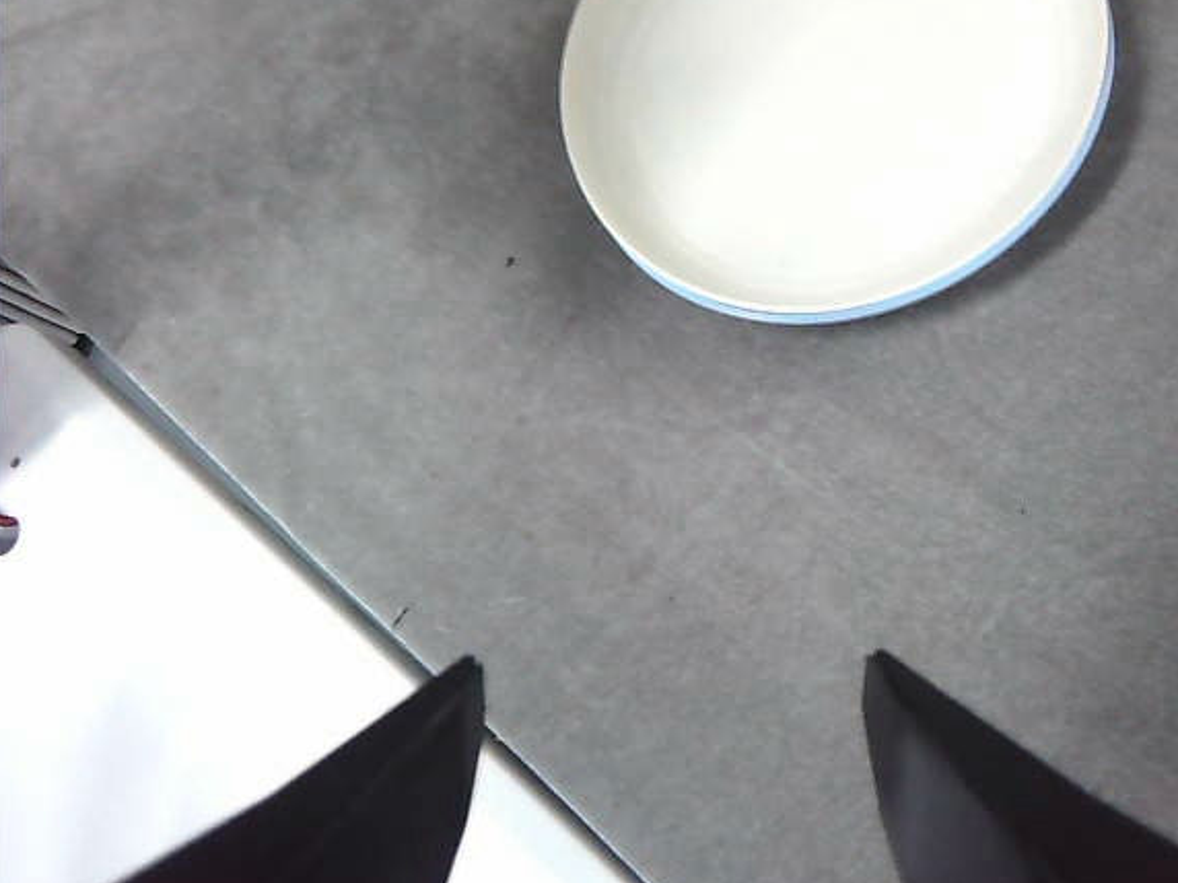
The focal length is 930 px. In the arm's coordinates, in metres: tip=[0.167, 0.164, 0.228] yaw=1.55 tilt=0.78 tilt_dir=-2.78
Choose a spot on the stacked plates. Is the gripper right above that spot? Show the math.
Stacked plates: at (841, 126)
Going straight down, the gripper lands at: (886, 752)
Error right in the image ≈ 0.002 m
Error up in the image ≈ 0.235 m
Image right, in the arm's axes = (cos(yaw), sin(yaw)) = (cos(1.55), sin(1.55)) = (0.021, 1.000)
Image up, in the arm's axes = (-sin(yaw), cos(yaw)) = (-1.000, 0.021)
Move = error right × image right + error up × image up = 0.002 × (0.021, 1.000) + 0.235 × (-1.000, 0.021) = (-0.235, 0.007) m
Target = tip + move = (0.167, 0.164) + (-0.235, 0.007) = (-0.068, 0.171) m
Distance to move = √((-0.235)² + 0.007²) = 0.235 m
Lined up (within 0.02 m)? 0.235 ≥ 0.02, so no
